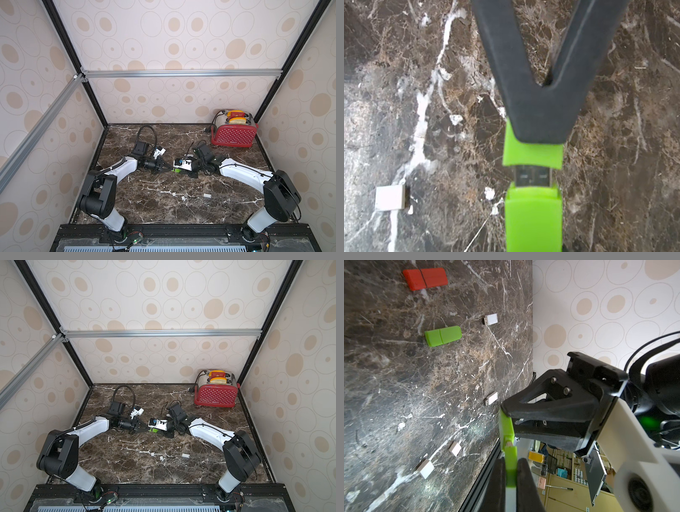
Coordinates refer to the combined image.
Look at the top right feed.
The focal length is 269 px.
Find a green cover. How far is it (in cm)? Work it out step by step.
Pixel: (532, 155)
Edges: (504, 143), (563, 149)
Apparent size = √((563 - 504)² + (149 - 143)²) = 59 px
Real size ≈ 1.8 cm
Distance = focal length · real size / apparent size = 269 · 1.8 / 59 = 8.2 cm
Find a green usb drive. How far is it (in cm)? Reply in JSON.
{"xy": [532, 239], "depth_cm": 8.9}
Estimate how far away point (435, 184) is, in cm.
20.6
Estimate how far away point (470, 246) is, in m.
0.198
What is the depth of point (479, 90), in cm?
23.5
